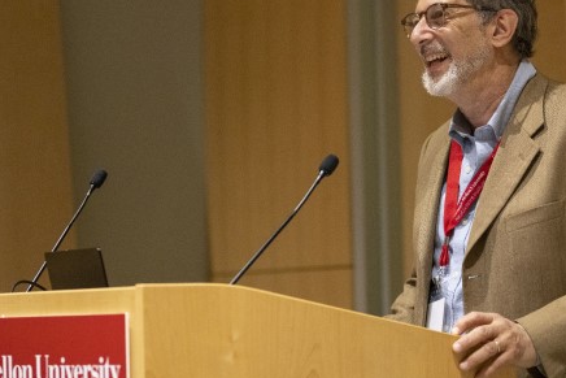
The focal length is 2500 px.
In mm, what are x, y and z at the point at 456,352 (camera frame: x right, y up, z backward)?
(285, -269, -4107)

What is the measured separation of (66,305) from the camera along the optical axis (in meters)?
3.76

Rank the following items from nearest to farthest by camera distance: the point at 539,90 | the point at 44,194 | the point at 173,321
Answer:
the point at 173,321
the point at 539,90
the point at 44,194

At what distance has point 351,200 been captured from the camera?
1023cm

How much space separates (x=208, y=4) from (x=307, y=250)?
1.45 m

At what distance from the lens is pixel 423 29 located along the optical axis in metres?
5.62

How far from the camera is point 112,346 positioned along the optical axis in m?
3.57

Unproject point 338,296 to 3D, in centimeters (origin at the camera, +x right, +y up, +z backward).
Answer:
(23, -44, -1030)

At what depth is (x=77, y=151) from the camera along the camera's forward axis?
10.4 metres

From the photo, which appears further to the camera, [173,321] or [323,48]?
[323,48]

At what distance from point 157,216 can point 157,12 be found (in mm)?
910

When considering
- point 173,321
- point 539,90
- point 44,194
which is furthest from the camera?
point 44,194

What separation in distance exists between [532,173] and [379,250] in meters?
5.41

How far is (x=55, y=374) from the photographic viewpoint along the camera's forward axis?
3776 millimetres

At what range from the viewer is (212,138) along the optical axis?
11.3 meters

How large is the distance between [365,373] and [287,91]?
6905 mm

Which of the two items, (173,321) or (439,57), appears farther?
(439,57)

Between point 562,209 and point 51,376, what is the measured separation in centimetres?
141

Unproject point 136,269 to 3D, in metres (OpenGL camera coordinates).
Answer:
(-0.63, -0.35, -10.77)

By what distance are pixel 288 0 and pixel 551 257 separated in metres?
6.02

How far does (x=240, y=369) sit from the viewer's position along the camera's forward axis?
11.8 feet

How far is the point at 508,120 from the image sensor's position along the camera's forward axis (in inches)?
212
